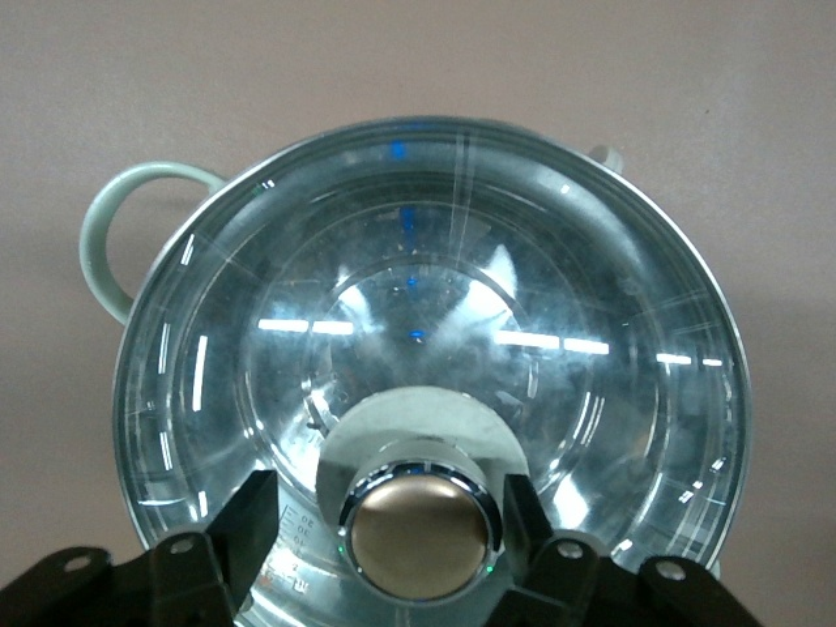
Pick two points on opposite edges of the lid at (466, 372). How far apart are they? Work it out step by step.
Real span ≈ 23.6 cm
Endpoints: (118, 372), (745, 372)
Apparent span = 745 − 118 = 627 px
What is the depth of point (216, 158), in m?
0.31
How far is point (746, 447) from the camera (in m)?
0.19
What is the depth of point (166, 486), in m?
0.20
